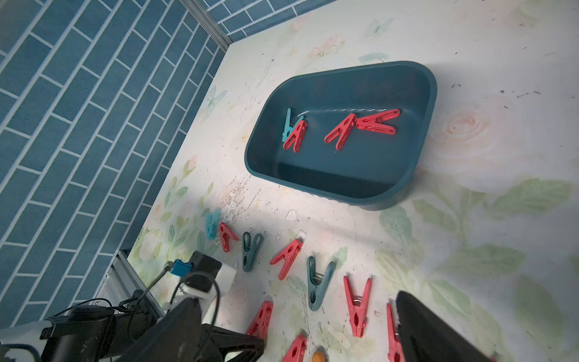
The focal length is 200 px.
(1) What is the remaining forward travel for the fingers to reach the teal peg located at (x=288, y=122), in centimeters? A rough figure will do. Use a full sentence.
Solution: Measured along the approach axis, the fingertips are short of the teal peg located at (x=288, y=122) by 31 cm.
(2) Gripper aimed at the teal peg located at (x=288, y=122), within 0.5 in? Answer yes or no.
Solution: no
